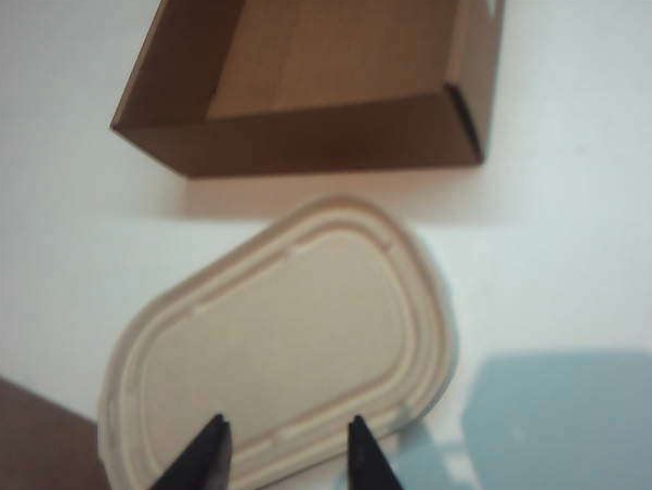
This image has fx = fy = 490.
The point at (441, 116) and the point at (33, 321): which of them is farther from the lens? The point at (33, 321)
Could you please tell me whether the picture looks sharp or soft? Soft and slightly blurry
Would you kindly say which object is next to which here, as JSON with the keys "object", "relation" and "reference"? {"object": "beige rounded lid or tray", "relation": "next to", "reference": "brown cardboard box"}
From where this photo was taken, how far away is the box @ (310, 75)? 321 mm
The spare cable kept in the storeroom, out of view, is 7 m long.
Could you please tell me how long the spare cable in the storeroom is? 7 m
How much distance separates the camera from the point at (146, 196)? 360 mm
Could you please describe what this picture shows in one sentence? An open brown cardboard box and a beige, rounded lid or tray lie on a white surface, with two dark gripper fingertips at the bottom edge.
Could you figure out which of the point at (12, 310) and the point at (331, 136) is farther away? The point at (12, 310)
